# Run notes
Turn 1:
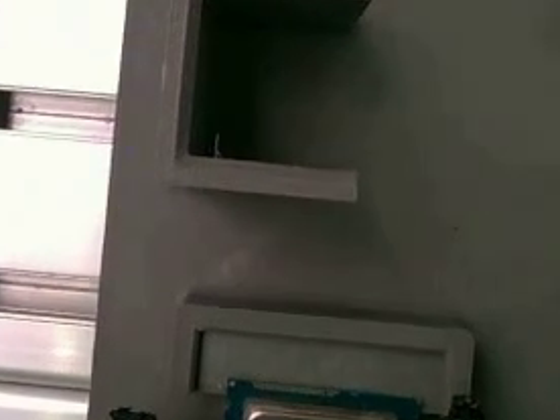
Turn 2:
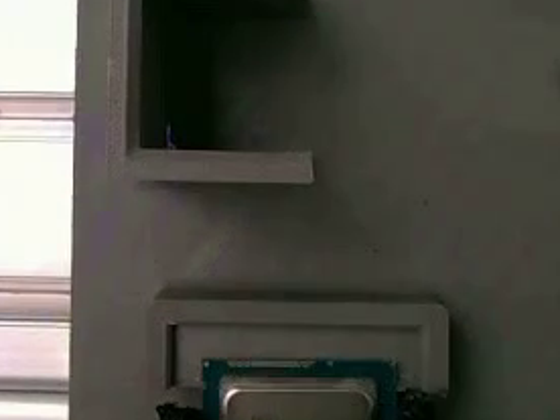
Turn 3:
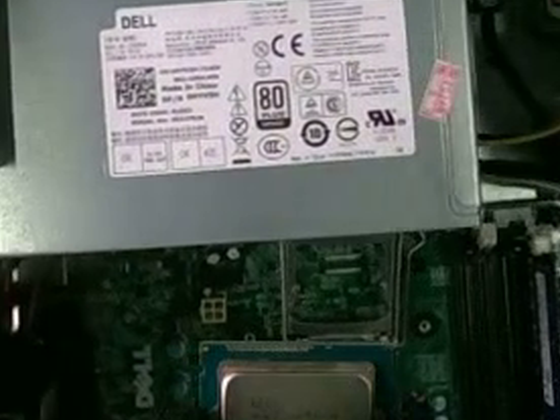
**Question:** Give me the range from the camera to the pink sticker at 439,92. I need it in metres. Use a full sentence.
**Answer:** Relative to the camera, the pink sticker at 439,92 sits at a depth of 0.204 metres.

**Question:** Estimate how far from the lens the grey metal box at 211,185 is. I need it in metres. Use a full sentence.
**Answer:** The depth of the grey metal box at 211,185 is 0.203 metres.

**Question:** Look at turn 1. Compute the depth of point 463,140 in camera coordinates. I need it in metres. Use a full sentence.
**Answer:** Point 463,140 has a depth from the camera of 0.168 metres.

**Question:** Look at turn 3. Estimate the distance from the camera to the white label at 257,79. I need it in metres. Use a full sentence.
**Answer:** The white label at 257,79 sits 0.202 metres from the camera.

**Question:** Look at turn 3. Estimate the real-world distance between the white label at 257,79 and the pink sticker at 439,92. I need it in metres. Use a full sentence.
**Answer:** As the crow flies, the white label at 257,79 to the pink sticker at 439,92 is 0.047 metres.

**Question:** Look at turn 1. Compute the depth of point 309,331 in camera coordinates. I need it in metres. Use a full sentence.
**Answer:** The distance from the camera to point 309,331 comes out to 0.160 metres.

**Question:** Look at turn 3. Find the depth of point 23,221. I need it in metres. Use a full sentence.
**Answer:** The distance from the camera to point 23,221 comes out to 0.202 metres.

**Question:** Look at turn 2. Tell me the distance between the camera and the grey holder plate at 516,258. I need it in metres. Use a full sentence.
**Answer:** Judging by eye, the grey holder plate at 516,258 is 0.169 metres from the camera.

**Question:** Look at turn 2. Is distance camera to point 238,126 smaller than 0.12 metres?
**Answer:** No.

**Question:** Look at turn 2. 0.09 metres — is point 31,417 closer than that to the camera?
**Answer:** No.

